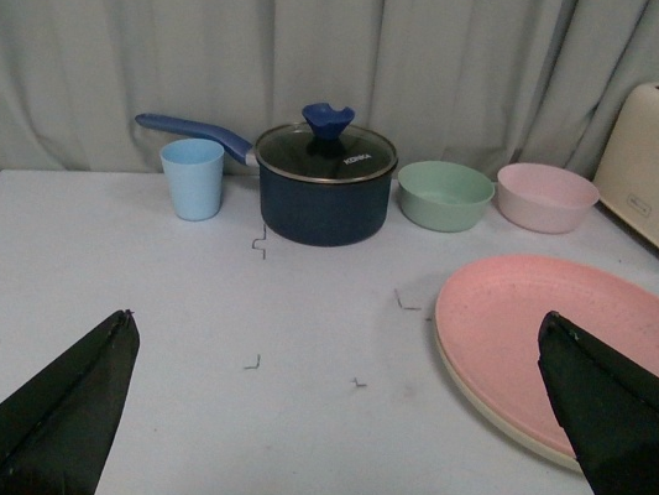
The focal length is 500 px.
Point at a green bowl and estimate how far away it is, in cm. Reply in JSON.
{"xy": [438, 204], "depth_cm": 58.0}
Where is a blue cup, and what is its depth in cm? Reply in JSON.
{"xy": [202, 173], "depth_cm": 57.4}
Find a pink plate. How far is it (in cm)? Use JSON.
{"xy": [496, 300], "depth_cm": 47.6}
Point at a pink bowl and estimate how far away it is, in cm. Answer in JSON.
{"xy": [550, 191], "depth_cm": 66.4}
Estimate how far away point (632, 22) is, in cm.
57.0
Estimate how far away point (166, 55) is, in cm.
59.9
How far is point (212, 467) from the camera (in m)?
0.343
